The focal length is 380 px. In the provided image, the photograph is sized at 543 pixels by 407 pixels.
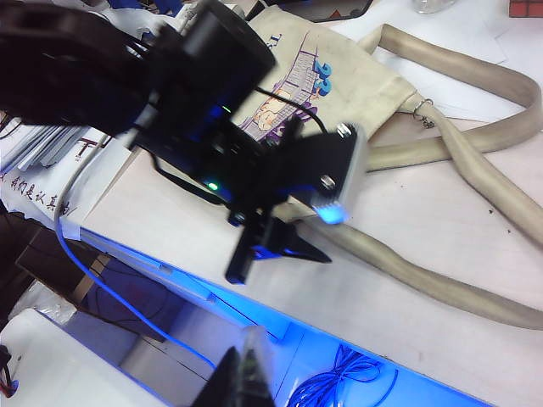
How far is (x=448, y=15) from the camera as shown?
0.50 m

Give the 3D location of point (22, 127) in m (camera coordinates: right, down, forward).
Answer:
(-0.483, -0.142, 0.737)

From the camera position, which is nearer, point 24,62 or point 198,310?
point 24,62

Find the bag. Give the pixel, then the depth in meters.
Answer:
(296, 60), 0.515 meters

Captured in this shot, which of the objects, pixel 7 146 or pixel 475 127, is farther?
pixel 7 146

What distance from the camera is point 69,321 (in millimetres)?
1172

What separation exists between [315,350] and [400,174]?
83.6 centimetres

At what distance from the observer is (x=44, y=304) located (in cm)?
125.1

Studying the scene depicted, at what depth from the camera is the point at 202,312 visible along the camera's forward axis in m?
1.37

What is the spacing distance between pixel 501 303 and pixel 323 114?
270 millimetres

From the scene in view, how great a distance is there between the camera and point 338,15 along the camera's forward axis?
616 millimetres

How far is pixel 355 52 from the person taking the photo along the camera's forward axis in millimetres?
453

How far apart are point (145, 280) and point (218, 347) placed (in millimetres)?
323

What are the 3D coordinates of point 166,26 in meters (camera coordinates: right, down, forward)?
(-0.074, -0.119, 0.262)

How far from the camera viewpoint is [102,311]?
1.20 m

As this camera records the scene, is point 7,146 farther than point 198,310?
No

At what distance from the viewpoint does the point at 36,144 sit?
2.232 feet

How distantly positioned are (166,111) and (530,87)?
1.087ft
